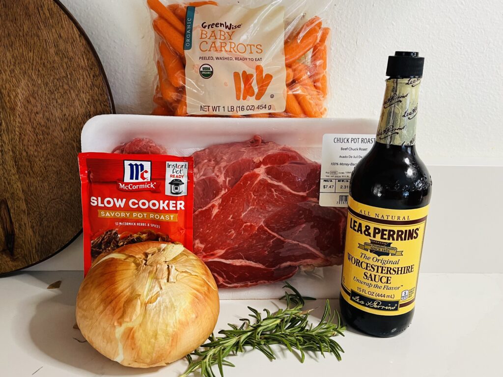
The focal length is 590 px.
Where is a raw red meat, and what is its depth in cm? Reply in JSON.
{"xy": [261, 214], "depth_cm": 55.2}
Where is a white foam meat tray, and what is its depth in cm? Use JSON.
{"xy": [228, 132], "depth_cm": 54.7}
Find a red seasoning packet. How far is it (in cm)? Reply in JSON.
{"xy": [134, 201], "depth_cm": 53.4}
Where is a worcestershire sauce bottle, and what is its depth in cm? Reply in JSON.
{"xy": [386, 212], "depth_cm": 47.3}
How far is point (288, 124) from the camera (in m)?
0.54
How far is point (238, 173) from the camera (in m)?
0.55
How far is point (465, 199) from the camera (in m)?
0.60
